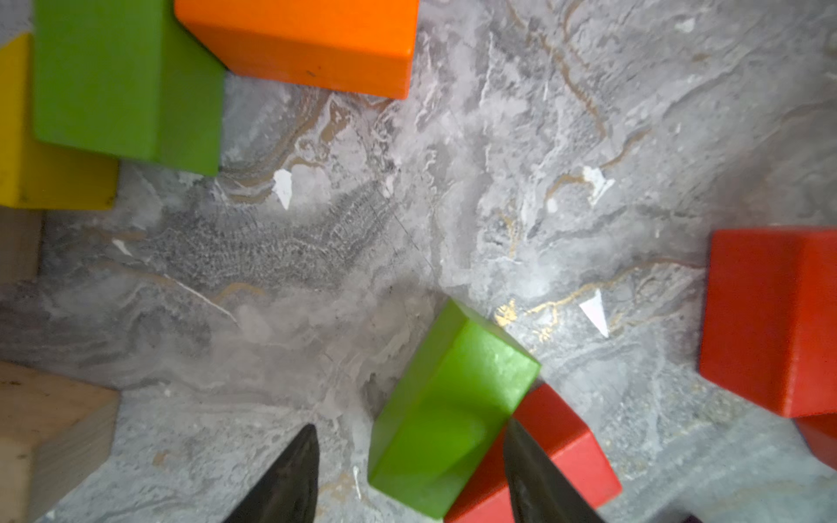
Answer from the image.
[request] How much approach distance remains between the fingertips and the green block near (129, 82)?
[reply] 19 mm.
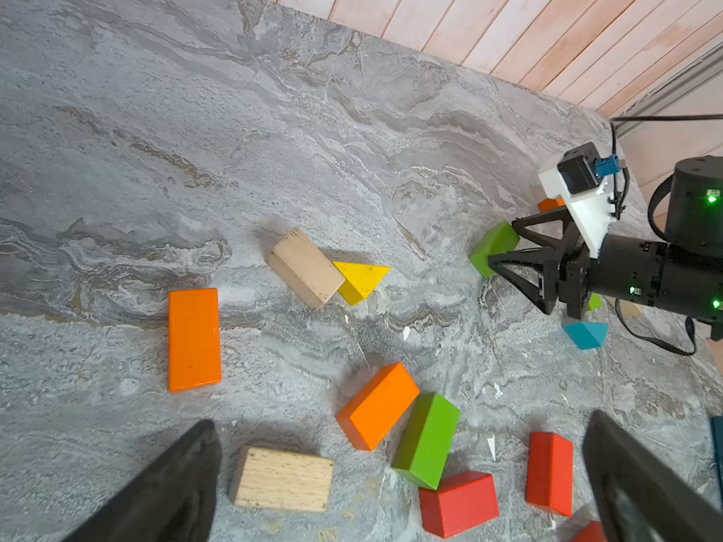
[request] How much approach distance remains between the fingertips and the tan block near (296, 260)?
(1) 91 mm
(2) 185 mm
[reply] 2
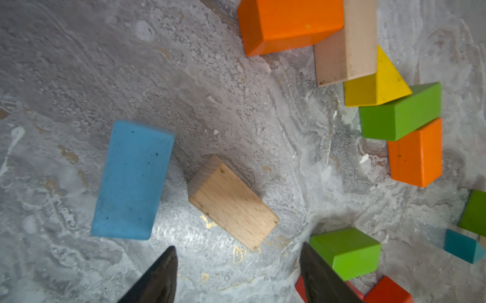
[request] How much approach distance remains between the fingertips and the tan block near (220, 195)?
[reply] 18 mm.
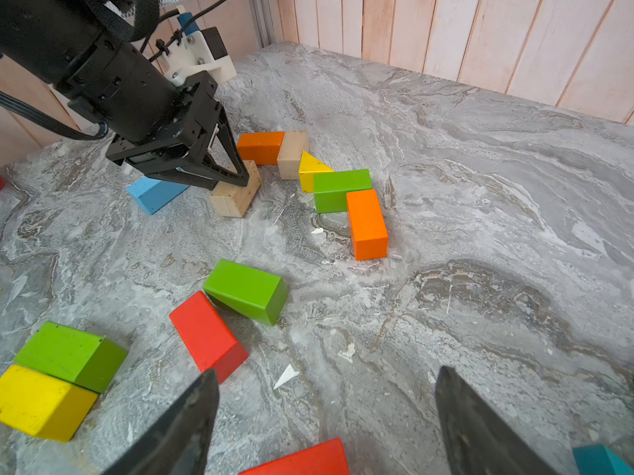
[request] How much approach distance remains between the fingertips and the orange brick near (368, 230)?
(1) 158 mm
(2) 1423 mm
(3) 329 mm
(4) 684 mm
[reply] 1
